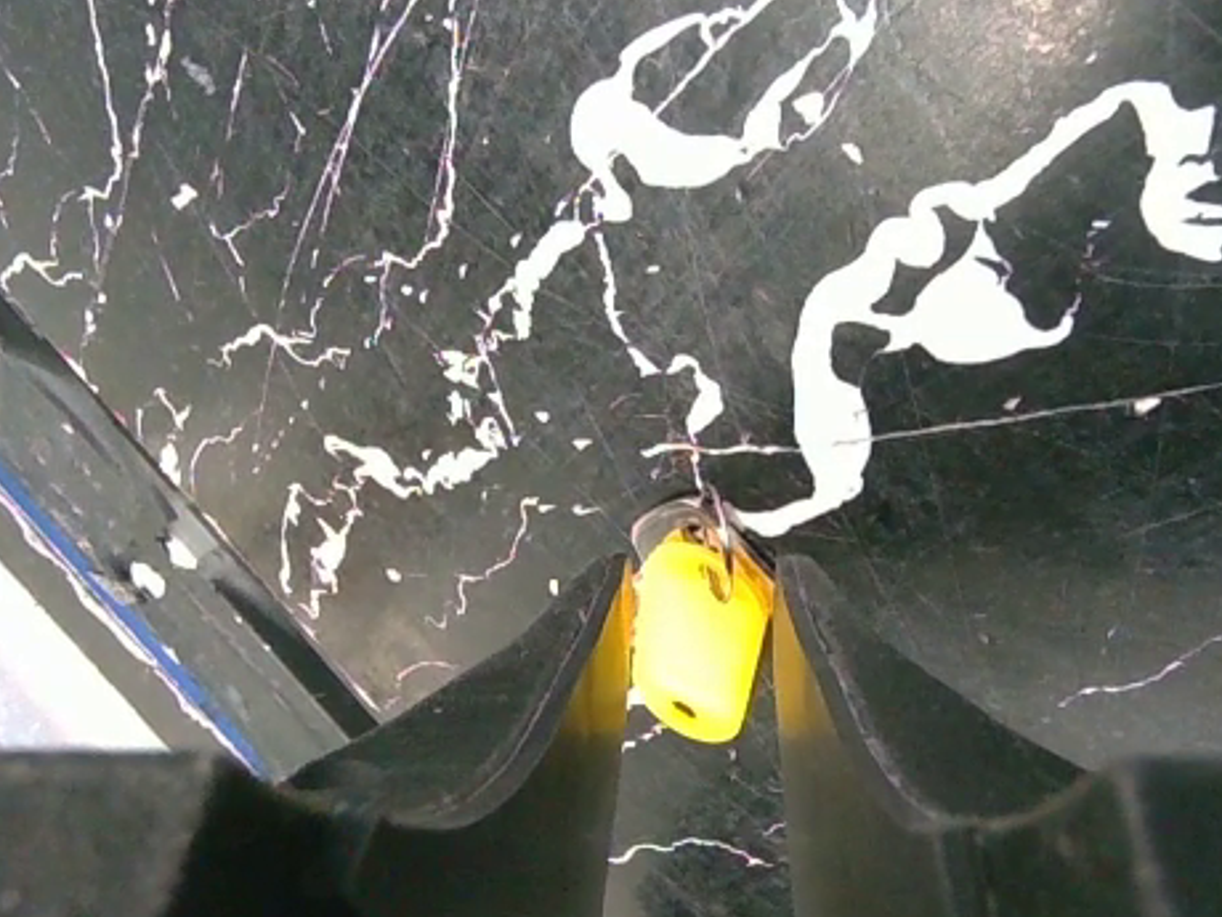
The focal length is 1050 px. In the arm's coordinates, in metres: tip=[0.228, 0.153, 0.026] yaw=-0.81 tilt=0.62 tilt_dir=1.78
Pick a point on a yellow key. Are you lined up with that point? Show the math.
Yellow key: at (699, 623)
Where the gripper would land if lowered vertically: (744, 533)
Offset right in the picture: about -0.007 m
Offset up in the picture: about -0.019 m
Picture right, in the arm's axes = (cos(yaw), sin(yaw)) = (cos(-0.81), sin(-0.81)) = (0.689, -0.724)
Picture up, in the arm's axes = (-sin(yaw), cos(yaw)) = (0.724, 0.689)
Move = offset right * picture right + offset up * picture up = -0.007 * (0.689, -0.724) + (-0.019) * (0.724, 0.689) = (-0.019, -0.008) m
Target = tip + move = (0.228, 0.153) + (-0.019, -0.008) = (0.209, 0.145) m
Distance to move = sqrt((-0.019)^2 + (-0.008)^2) = 0.021 m
Lined up (within 0.02 m)? 0.021 >= 0.02, so no
